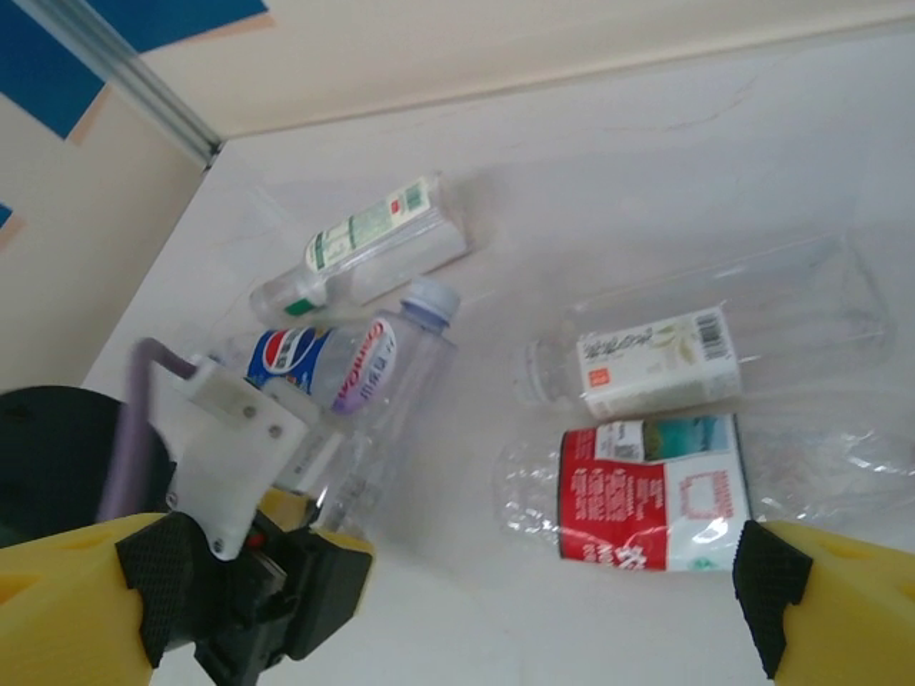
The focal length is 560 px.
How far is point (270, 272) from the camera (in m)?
0.581
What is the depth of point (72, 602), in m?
0.067
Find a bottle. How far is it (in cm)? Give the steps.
Pixel: (408, 235)
Edges: (337, 225), (374, 298)
Apparent size = √((374 − 337)² + (298 − 225)²) = 82 px
Physical size ≈ 6.9 cm
Depth = focal length × physical size ÷ apparent size = 560 × 6.9 ÷ 82 = 47.1 cm
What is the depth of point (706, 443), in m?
0.276
